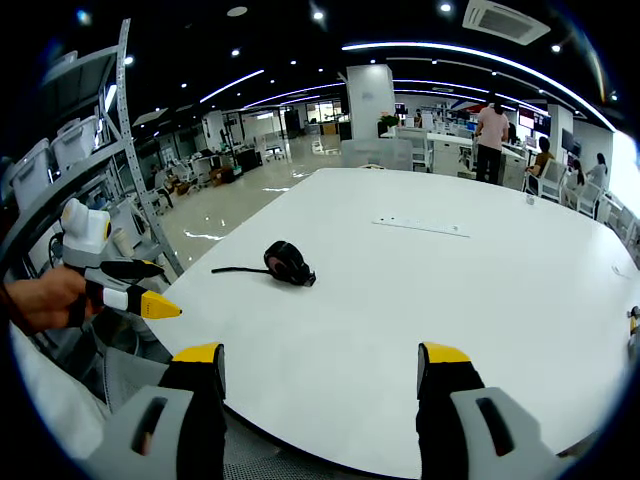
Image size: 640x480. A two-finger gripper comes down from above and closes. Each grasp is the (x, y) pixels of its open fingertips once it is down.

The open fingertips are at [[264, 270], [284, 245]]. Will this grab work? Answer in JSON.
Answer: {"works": true}

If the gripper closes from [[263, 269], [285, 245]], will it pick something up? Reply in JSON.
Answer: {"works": true}

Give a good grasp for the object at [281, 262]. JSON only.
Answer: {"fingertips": [[262, 261], [303, 254]]}

